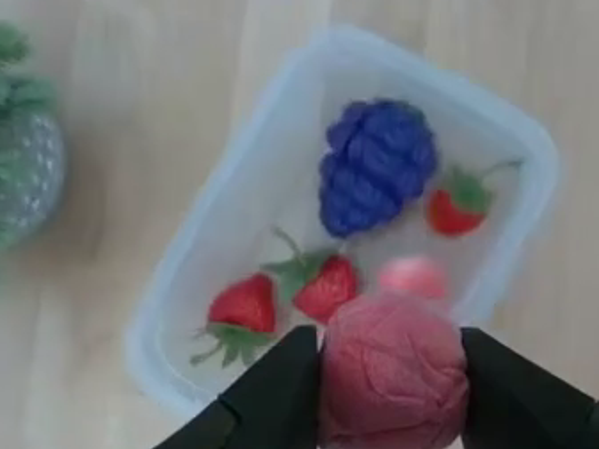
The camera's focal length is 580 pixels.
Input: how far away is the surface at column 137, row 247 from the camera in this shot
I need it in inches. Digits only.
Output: 12.0
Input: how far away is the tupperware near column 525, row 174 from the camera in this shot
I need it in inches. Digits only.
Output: 8.9
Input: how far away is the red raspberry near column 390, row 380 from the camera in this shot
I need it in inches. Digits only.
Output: 3.5
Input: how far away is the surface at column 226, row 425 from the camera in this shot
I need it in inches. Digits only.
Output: 2.7
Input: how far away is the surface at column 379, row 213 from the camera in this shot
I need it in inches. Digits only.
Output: 9.6
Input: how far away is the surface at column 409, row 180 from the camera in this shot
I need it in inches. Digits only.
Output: 9.3
